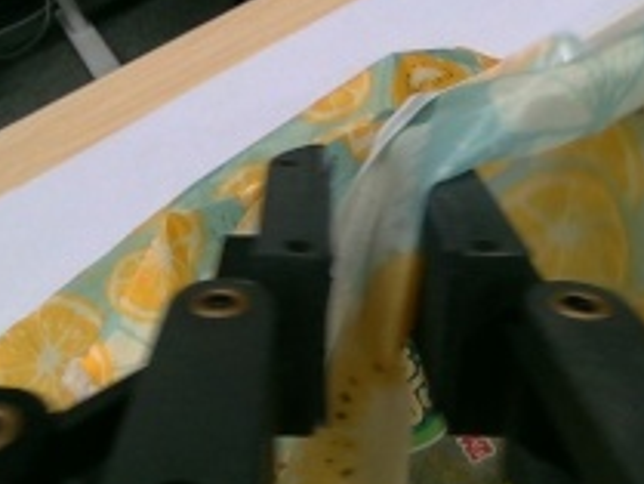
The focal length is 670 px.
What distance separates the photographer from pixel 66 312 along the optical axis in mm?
277

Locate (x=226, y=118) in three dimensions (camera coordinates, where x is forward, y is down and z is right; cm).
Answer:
(40.6, -7.6, -5.8)

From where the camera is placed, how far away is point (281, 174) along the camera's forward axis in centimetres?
10.3

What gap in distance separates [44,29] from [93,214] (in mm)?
1602

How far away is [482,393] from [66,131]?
0.426 metres

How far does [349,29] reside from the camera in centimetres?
44.2

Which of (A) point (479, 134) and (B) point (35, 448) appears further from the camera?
(A) point (479, 134)

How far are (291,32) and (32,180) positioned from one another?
0.205 m

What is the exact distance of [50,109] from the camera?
0.471 metres

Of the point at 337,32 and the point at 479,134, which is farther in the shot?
the point at 337,32

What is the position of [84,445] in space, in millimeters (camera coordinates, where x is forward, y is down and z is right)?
(67, 20, -23)

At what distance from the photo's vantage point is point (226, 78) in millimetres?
431

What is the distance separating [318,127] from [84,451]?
0.852 feet

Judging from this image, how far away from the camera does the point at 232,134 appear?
1.297 feet

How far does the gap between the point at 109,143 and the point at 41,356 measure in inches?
6.99

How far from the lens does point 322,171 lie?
0.104m

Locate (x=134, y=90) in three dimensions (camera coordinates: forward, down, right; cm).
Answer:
(46.7, -10.7, -13.3)

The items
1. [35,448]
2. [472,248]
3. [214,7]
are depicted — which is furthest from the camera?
[214,7]

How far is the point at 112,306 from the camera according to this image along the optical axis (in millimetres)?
273

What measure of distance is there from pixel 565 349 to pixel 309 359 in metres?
0.032

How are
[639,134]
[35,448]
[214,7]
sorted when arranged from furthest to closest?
1. [214,7]
2. [639,134]
3. [35,448]

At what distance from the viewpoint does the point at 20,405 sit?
0.211 ft

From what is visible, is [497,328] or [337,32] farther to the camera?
[337,32]
